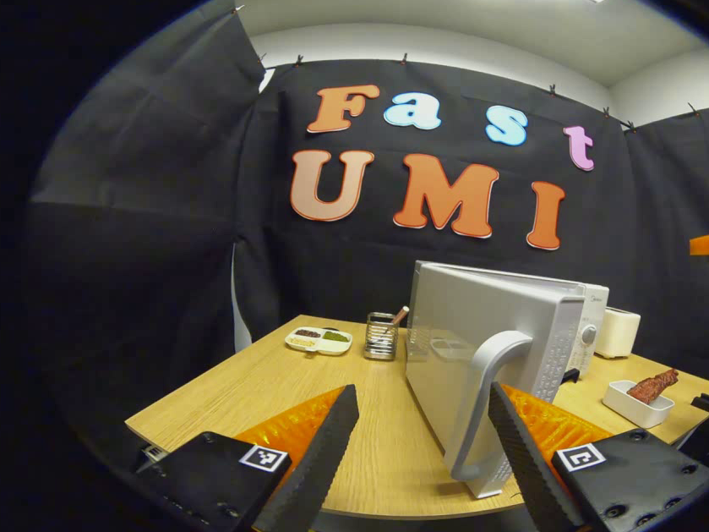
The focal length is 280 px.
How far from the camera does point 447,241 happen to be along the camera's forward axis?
912 mm

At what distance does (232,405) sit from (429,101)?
127.9 cm

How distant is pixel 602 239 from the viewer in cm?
78.7

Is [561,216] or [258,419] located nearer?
[258,419]

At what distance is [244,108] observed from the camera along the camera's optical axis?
39.26 inches

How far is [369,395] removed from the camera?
40.8 cm

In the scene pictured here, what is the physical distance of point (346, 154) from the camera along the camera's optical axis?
97.6cm

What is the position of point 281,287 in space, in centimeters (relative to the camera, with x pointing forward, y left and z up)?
(114.7, 32.0, -10.4)

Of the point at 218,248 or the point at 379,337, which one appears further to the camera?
the point at 218,248

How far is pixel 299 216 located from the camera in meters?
1.048

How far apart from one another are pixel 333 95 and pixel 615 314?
1.445 metres

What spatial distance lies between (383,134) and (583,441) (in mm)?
1121

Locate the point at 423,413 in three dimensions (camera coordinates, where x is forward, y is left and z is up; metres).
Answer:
(0.349, -0.094, -0.258)

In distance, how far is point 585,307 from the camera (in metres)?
0.391

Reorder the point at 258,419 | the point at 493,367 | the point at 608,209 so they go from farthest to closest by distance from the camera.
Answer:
the point at 608,209
the point at 258,419
the point at 493,367

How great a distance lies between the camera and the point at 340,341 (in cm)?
66.7

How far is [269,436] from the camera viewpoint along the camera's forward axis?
0.089m

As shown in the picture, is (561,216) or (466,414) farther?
(561,216)

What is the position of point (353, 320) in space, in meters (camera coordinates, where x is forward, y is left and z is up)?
(1.029, 0.008, -0.240)

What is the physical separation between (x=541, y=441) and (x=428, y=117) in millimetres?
1176

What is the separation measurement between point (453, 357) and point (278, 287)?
39.66 inches

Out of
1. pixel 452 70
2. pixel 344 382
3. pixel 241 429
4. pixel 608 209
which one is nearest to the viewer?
pixel 241 429

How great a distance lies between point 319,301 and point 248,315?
0.372 metres
